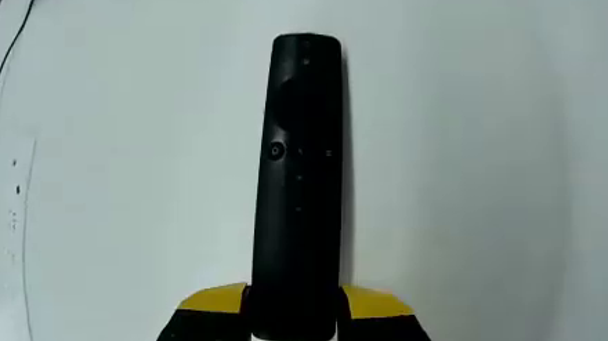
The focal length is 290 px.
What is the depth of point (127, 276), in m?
0.151
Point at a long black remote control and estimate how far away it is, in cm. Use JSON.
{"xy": [296, 265], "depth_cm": 10.7}
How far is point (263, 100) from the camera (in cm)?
16.3
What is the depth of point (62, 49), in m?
0.224
